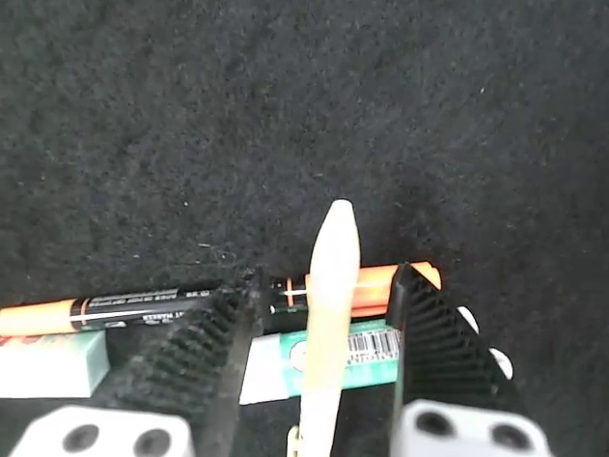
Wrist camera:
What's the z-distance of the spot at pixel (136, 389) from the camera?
Roughly 8.5 centimetres.
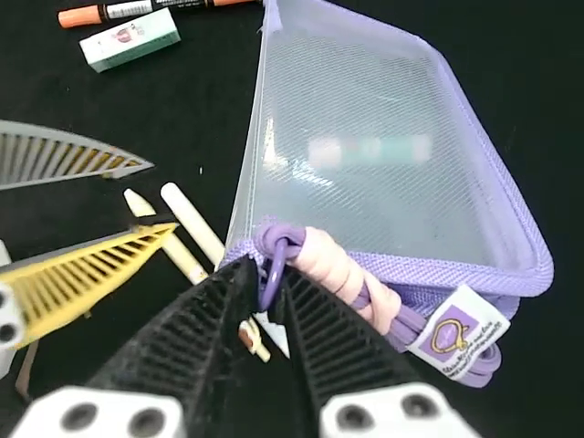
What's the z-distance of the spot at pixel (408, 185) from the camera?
Roughly 25.5 centimetres.
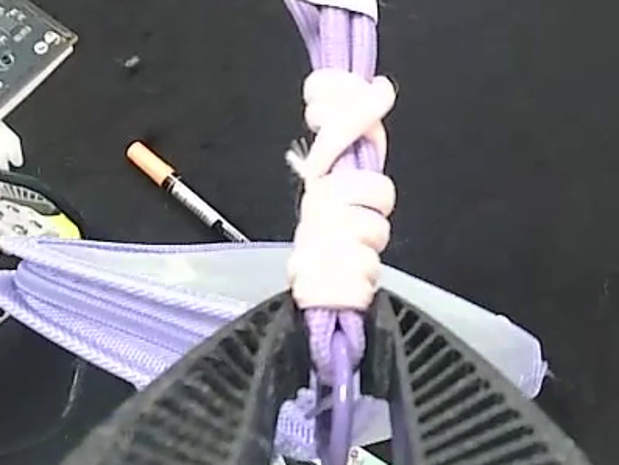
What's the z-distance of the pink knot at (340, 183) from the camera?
Roughly 13.0 centimetres.
